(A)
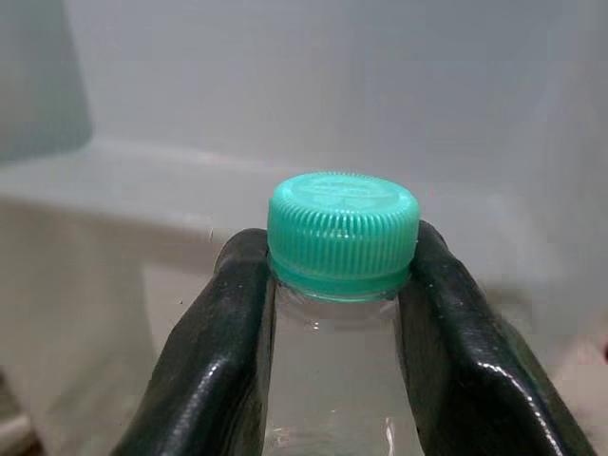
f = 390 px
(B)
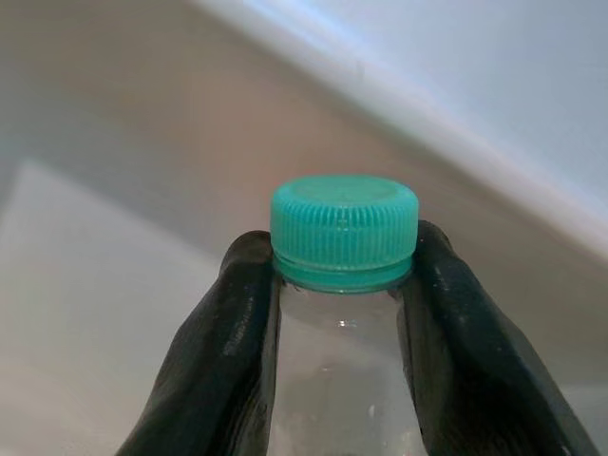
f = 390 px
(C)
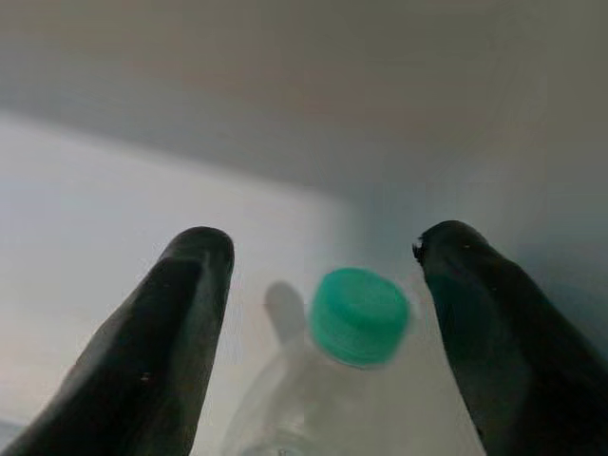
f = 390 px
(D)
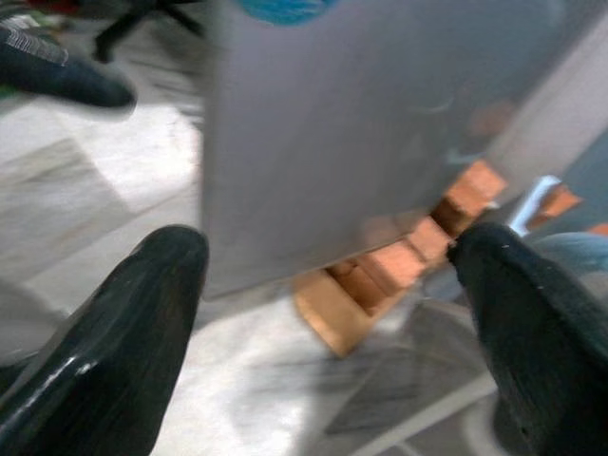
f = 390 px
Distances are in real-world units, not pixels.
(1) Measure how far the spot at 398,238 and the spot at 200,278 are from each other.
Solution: 28.8 inches
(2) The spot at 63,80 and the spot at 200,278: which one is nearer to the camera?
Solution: the spot at 200,278
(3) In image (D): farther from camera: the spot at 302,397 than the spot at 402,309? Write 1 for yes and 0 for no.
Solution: 0
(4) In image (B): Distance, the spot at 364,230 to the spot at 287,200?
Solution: 0.6 inches
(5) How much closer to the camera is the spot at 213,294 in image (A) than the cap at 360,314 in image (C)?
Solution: 1.3 inches
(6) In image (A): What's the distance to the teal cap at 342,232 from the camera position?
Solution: 2.7 inches
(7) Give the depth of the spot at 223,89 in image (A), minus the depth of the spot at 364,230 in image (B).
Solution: 5.7 inches
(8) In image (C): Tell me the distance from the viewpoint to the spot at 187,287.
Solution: 2.7 inches
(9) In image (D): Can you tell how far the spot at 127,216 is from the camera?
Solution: 35.3 inches
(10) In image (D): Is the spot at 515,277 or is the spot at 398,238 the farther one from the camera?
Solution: the spot at 398,238
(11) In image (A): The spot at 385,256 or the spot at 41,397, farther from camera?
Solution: the spot at 41,397
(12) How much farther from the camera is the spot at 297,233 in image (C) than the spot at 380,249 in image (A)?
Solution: 3.4 inches
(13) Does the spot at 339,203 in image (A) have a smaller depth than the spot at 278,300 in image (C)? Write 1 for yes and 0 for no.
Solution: 1
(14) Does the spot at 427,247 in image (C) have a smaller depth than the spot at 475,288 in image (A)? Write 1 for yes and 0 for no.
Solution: 0
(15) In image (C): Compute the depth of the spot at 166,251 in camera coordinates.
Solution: 3.2 inches
